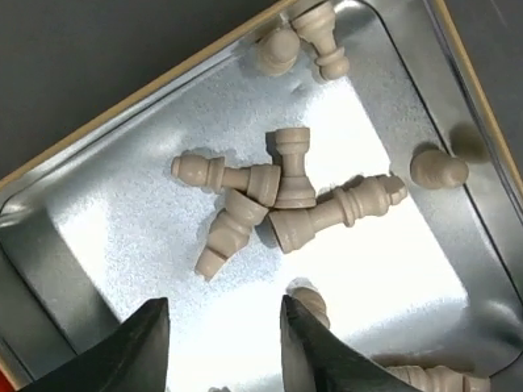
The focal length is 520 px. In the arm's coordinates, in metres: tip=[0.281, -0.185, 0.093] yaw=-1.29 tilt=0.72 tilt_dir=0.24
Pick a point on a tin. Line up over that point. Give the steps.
Tin: at (120, 232)
Going straight down, the gripper lands at: (220, 271)
Offset right in the image ≈ -0.042 m
Offset up in the image ≈ 0.014 m
Image right, in the arm's axes = (cos(yaw), sin(yaw)) = (cos(-1.29), sin(-1.29)) = (0.277, -0.961)
Image up, in the arm's axes = (-sin(yaw), cos(yaw)) = (0.961, 0.277)
Move = offset right * image right + offset up * image up = -0.042 * (0.277, -0.961) + 0.014 * (0.961, 0.277) = (0.002, 0.044) m
Goal = tip + move = (0.281, -0.185) + (0.002, 0.044) = (0.283, -0.141) m
Length of the move = sqrt(0.002^2 + 0.044^2) = 0.044 m
Lined up to begin with (within 0.02 m)? 0.044 >= 0.02, so no
